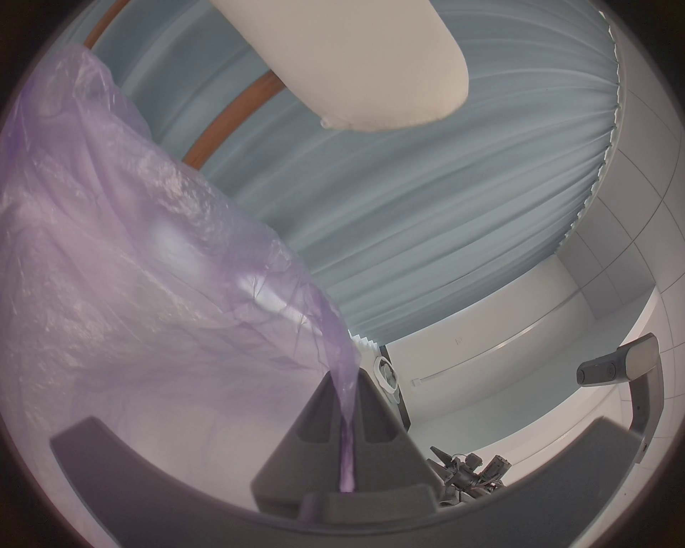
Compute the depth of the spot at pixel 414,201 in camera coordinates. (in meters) 0.598
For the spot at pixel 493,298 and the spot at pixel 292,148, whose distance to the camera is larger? spot at pixel 493,298
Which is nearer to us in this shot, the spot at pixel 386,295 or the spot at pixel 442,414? spot at pixel 386,295
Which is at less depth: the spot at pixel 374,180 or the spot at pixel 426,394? spot at pixel 374,180
